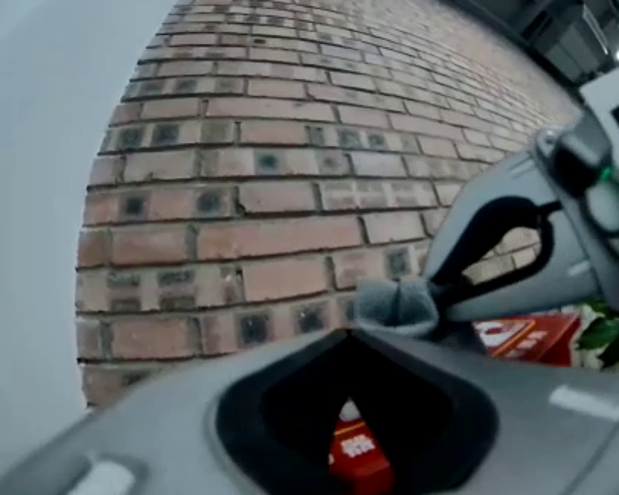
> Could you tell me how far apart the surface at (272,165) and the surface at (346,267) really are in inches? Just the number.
7.6
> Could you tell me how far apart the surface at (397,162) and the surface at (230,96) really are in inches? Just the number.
13.3
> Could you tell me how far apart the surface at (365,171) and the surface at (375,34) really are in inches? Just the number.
22.7
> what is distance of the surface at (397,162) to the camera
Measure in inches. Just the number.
15.7
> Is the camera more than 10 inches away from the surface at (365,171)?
yes
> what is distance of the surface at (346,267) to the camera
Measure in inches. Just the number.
13.0
